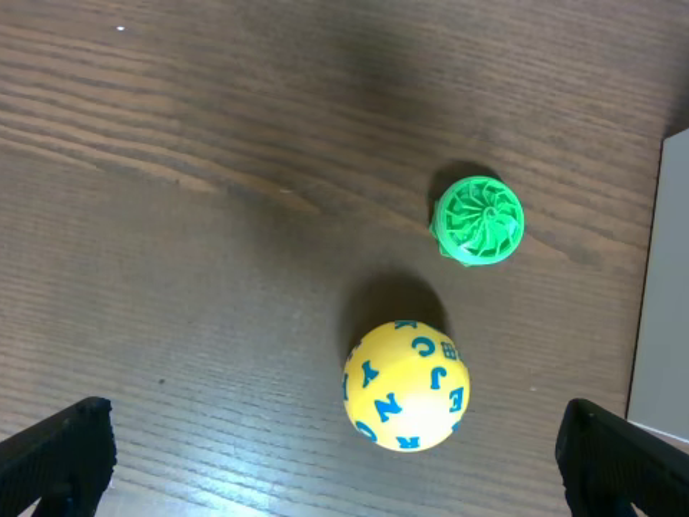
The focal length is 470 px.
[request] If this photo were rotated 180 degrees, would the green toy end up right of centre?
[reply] no
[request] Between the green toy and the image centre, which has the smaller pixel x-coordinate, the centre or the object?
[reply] the centre
